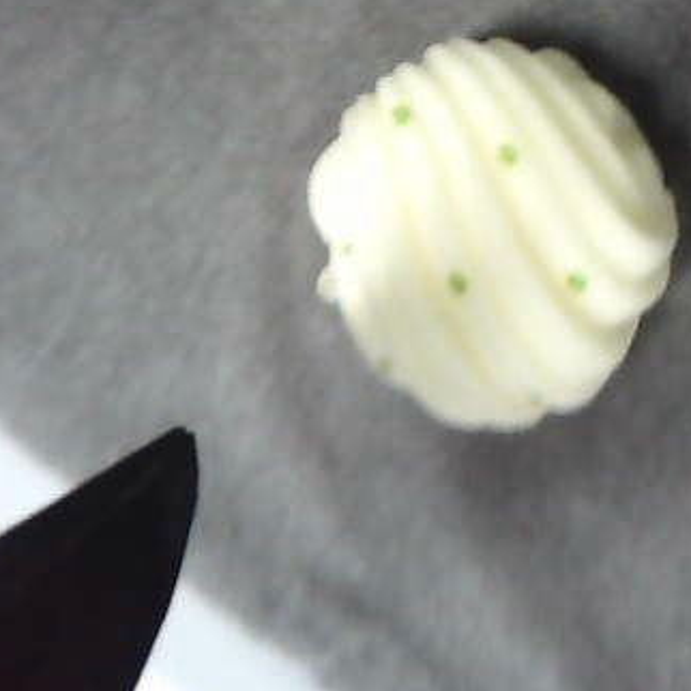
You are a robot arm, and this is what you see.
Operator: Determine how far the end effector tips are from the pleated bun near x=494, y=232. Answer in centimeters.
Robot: ~3.0 centimeters
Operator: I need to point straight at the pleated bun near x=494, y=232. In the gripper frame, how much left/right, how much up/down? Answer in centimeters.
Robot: right 0.1 centimeters, then up 2.4 centimeters
